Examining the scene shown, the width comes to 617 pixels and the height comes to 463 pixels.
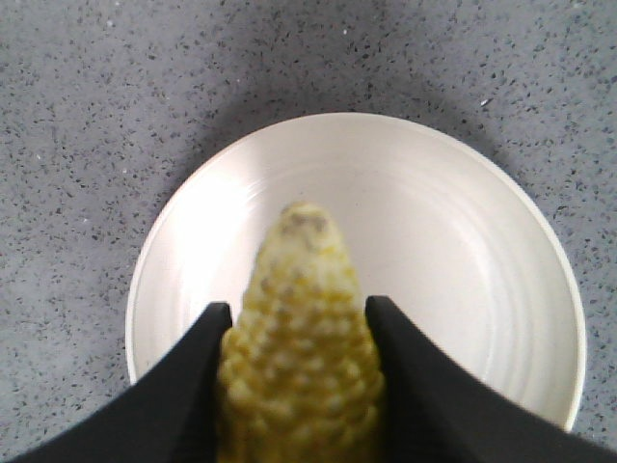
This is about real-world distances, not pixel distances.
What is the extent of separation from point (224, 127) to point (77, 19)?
0.10 metres

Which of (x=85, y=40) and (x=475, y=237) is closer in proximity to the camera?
(x=475, y=237)

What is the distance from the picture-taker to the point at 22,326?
10.18 inches

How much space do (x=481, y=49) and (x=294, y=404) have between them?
19.3 centimetres

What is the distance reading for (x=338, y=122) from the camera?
20.7 cm

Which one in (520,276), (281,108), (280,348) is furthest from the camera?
(281,108)

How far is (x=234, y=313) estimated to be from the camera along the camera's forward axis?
0.23m

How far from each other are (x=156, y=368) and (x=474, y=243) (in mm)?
167

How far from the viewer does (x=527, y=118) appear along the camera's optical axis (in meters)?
0.22

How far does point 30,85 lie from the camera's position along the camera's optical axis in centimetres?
25.4

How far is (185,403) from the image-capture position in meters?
0.07

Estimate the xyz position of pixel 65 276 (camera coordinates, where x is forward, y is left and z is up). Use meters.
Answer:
(0.254, 0.124, -0.035)

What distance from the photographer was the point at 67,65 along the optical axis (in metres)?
0.25

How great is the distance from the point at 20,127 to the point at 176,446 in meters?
0.24

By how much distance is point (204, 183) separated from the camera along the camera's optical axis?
8.52 inches

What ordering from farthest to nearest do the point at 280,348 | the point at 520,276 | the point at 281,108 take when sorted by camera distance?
the point at 281,108, the point at 520,276, the point at 280,348

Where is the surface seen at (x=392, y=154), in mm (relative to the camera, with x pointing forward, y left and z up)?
(214, -43, 25)

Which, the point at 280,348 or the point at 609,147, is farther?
the point at 609,147

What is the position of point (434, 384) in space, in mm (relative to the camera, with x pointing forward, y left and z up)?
(80, -23, -29)

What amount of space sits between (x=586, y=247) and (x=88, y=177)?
0.803ft

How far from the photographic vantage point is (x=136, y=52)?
245 millimetres

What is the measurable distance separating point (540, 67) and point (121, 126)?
20.5cm

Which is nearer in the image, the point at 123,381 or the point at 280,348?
the point at 280,348
